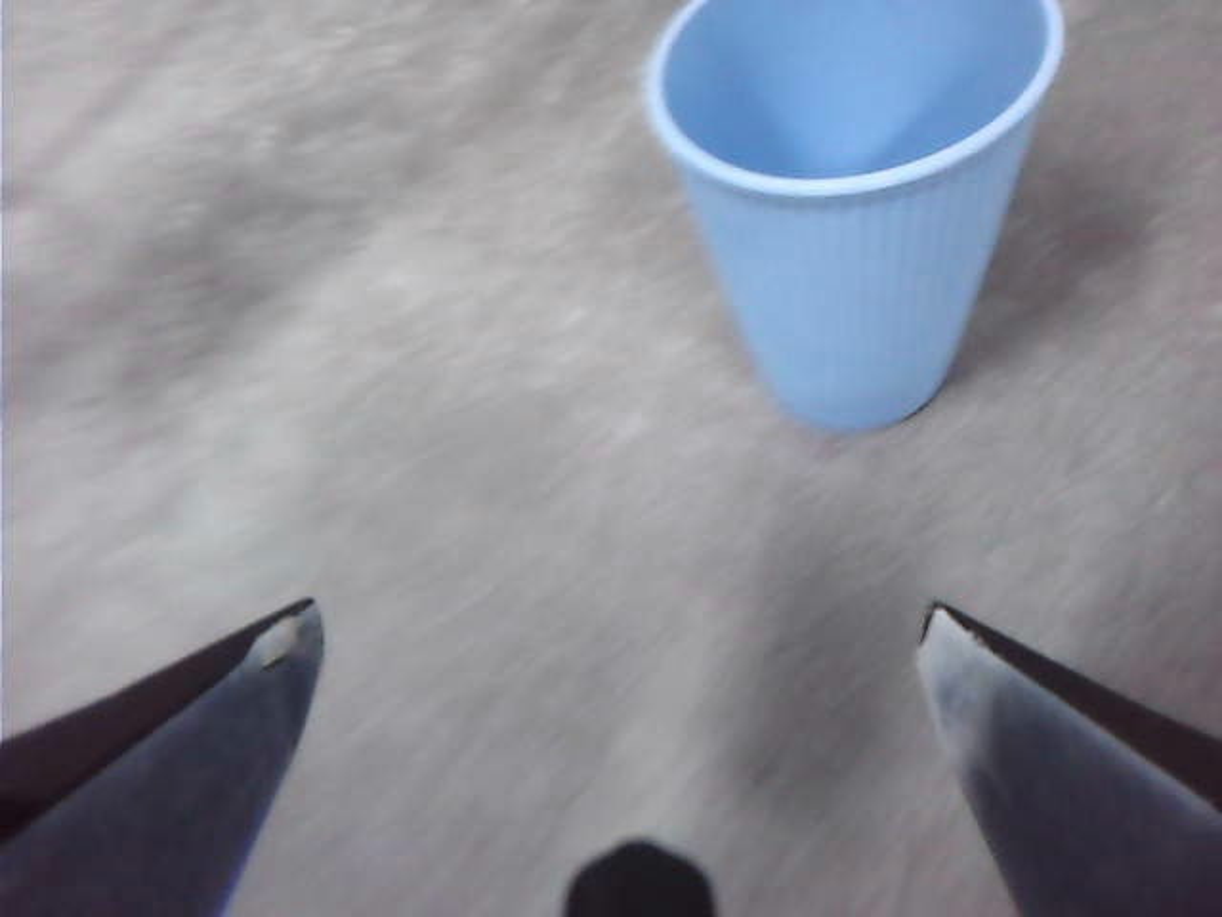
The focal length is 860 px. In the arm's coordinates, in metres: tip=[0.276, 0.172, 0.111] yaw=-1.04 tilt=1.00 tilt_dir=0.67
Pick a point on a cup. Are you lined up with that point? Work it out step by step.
Cup: at (856, 190)
Spot straight below the gripper: (704, 789)
Offset right in the picture ~ 0.046 m
Offset up in the picture ~ 0.077 m
Picture right, in the arm's axes = (cos(yaw), sin(yaw)) = (cos(-1.04), sin(-1.04)) = (0.506, -0.862)
Picture up, in the arm's axes = (-sin(yaw), cos(yaw)) = (0.862, 0.506)
Move = offset right * picture right + offset up * picture up = 0.046 * (0.506, -0.862) + 0.077 * (0.862, 0.506) = (0.090, -0.001) m
Target = tip + move = (0.276, 0.172) + (0.090, -0.001) = (0.366, 0.171) m
Length of the move = sqrt(0.090**2 + (-0.001)**2) = 0.090 m
Lined up (within 0.02 m)? 0.090 >= 0.02, so no
